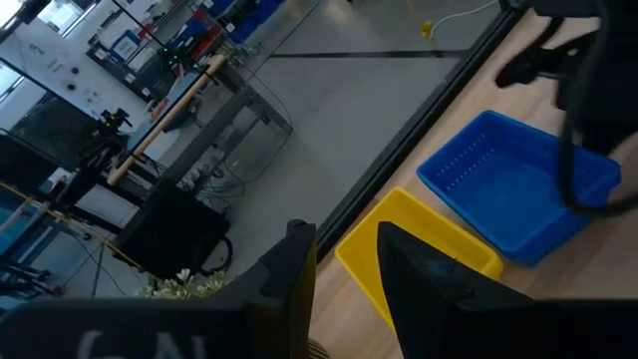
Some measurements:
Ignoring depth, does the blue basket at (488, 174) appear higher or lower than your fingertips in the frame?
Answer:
Higher.
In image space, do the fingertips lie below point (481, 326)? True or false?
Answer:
False.
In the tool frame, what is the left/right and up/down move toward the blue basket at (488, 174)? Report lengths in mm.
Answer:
203 millimeters right, 73 millimeters down.
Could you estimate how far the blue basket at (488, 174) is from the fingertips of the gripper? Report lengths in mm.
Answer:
365 millimeters.
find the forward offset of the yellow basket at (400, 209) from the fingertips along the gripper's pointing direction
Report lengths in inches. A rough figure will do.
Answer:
11 inches.
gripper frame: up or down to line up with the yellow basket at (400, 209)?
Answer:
Down.
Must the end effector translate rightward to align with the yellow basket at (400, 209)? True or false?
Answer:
True.
